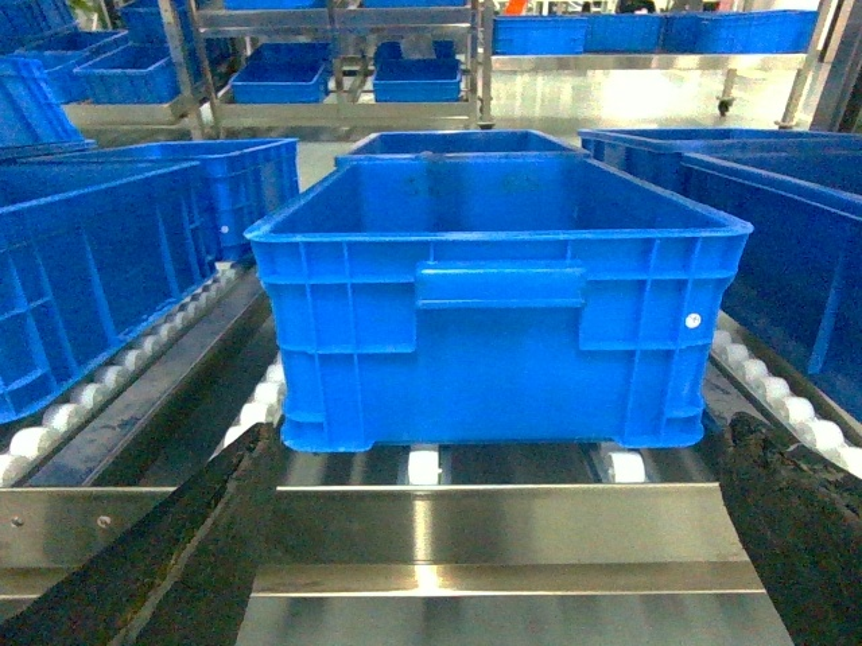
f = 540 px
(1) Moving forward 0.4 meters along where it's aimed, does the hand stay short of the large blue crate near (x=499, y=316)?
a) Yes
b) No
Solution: b
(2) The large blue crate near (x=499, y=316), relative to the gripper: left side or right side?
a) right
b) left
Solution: a
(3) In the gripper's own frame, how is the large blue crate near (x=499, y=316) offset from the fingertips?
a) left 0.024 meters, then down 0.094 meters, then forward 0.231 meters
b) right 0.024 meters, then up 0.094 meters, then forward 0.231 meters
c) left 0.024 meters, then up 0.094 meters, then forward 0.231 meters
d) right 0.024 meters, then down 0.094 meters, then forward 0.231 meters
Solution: d
